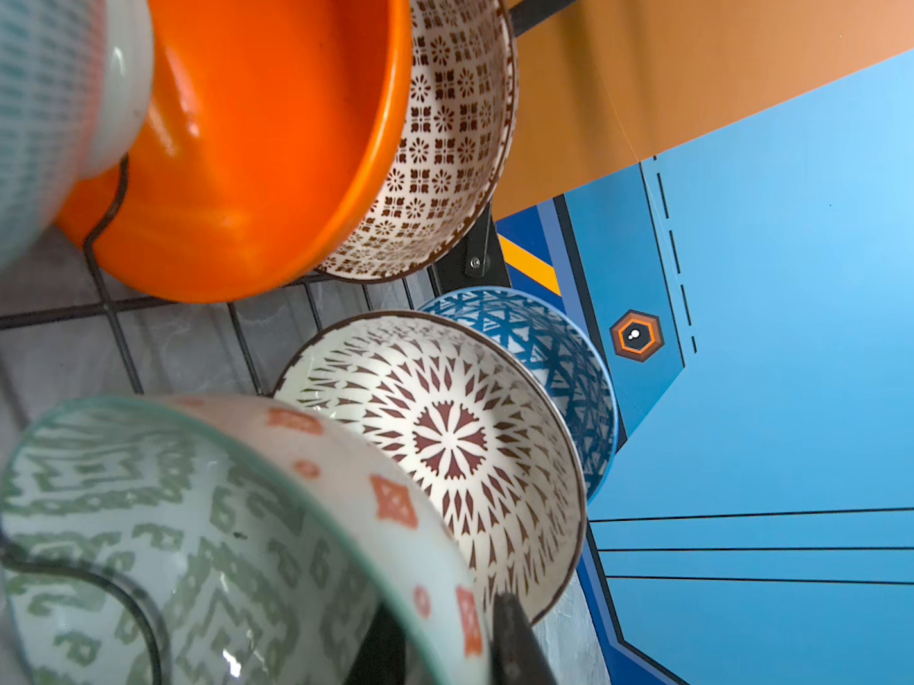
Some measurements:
### How far laterally do the gripper fingers have to travel to be aligned with the grey-green geometric bowl at (204, 564)?
6.8 cm left

### In the approach direction, what's the distance between the fingertips and the grey-green geometric bowl at (204, 564)?
2.2 cm

